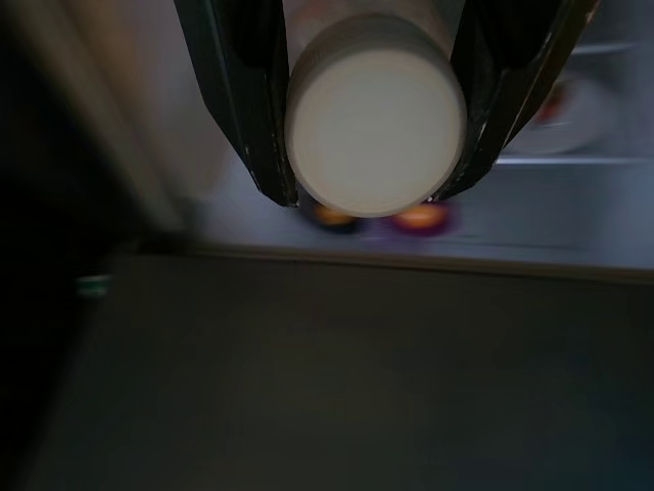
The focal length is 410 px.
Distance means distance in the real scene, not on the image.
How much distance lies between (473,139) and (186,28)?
2.17 inches

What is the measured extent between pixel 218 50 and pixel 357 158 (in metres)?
0.031

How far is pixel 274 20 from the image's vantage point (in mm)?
66

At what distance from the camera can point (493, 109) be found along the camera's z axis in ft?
0.234

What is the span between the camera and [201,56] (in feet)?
0.213

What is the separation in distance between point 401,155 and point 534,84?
0.026 metres

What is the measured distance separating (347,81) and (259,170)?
2.5 centimetres

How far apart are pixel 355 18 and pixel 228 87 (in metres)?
0.028

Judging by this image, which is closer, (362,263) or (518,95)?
(518,95)

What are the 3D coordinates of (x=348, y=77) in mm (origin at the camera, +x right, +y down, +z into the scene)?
(4, -31, 70)

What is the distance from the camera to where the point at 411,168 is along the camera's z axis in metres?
0.080

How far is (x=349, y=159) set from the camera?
0.259 ft

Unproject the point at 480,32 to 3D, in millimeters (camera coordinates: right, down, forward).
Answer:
(27, -39, 69)

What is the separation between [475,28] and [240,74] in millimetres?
42

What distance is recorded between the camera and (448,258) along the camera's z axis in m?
0.305

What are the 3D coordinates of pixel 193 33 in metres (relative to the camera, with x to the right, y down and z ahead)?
(-0.021, -0.035, 0.062)

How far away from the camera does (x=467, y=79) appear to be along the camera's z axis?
0.250 feet

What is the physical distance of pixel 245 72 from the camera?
6.5 cm

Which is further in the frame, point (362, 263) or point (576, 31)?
point (362, 263)

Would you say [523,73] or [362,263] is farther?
[362,263]

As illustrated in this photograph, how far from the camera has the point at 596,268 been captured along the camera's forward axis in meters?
0.277
